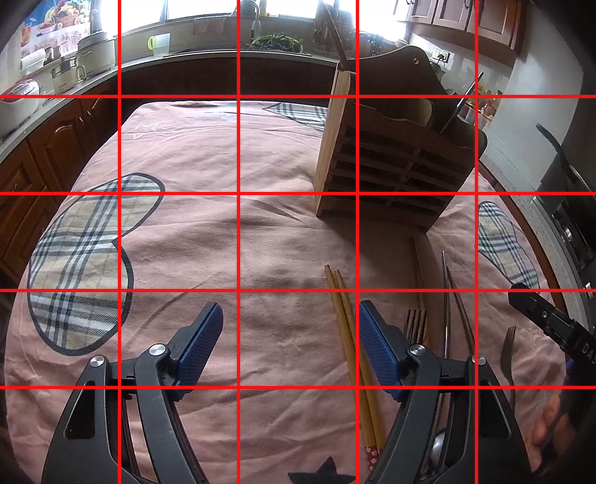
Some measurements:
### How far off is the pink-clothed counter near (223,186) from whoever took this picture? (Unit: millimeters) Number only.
226

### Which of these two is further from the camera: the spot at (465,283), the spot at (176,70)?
spot at (176,70)

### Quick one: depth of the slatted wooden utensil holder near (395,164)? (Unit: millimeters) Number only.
173

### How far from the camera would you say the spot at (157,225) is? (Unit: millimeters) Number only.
183

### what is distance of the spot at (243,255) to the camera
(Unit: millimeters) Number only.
179

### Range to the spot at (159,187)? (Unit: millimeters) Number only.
214

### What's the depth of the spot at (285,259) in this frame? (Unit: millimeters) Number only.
183

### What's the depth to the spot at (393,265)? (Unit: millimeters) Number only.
196

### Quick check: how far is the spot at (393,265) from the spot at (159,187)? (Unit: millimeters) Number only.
249

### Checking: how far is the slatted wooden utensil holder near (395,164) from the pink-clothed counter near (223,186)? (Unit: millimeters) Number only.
166

